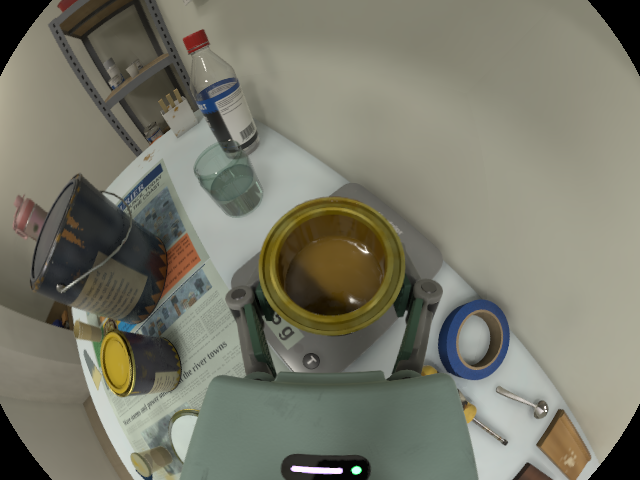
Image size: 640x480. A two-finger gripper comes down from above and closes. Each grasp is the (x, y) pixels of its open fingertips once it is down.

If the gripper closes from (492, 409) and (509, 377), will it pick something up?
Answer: No

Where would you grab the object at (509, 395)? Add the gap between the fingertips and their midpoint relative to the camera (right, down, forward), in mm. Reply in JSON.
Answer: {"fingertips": [[515, 409], [524, 390]], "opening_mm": 29, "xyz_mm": [270, 216, 141]}

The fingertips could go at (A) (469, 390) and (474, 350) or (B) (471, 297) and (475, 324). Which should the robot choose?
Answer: A

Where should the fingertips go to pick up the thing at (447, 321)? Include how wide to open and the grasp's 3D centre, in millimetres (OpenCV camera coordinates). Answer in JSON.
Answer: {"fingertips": [[454, 394], [480, 345]], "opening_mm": 66, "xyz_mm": [174, 152, 180]}

